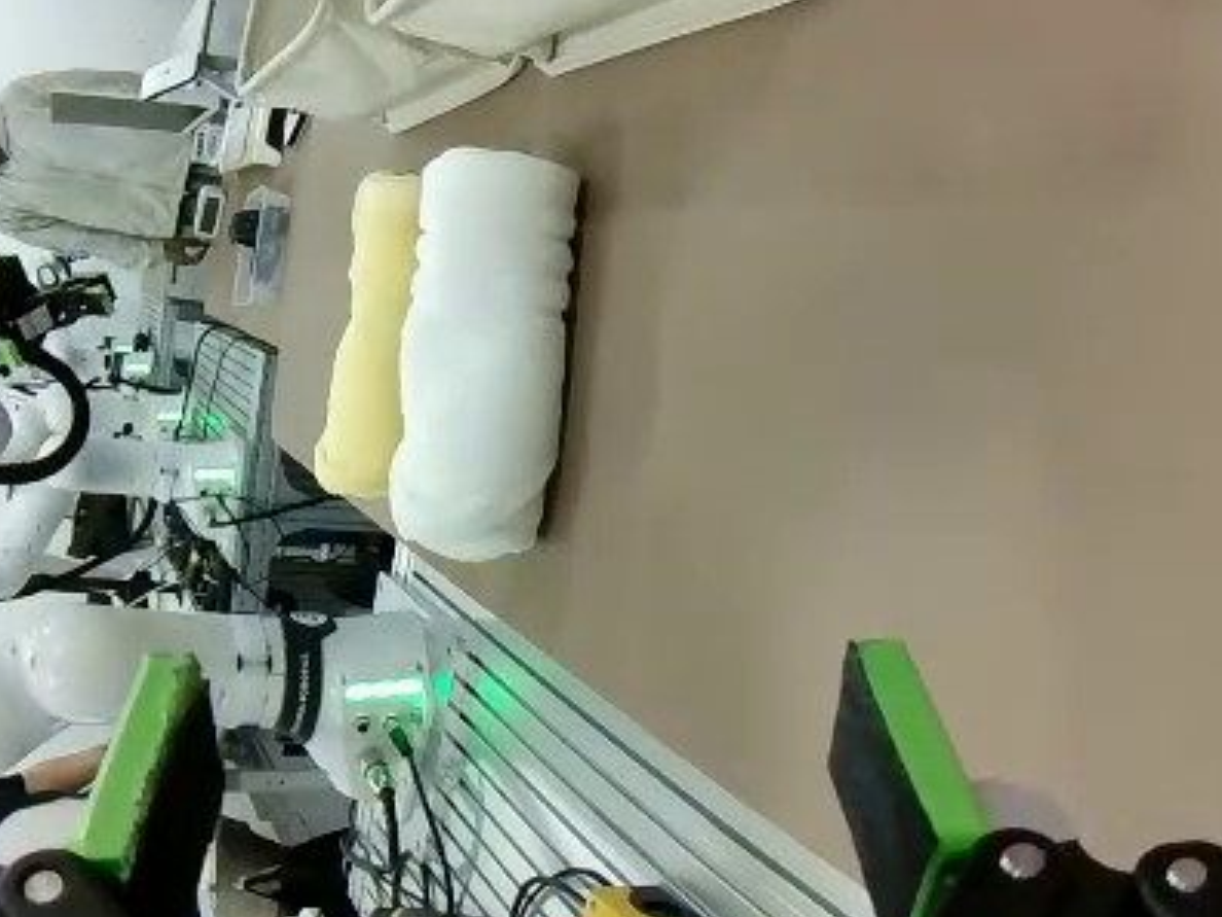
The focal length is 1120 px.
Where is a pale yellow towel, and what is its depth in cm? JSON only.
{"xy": [362, 412], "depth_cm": 70.1}
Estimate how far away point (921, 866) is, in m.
0.101
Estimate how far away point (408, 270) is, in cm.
69.6
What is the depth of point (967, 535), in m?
0.333
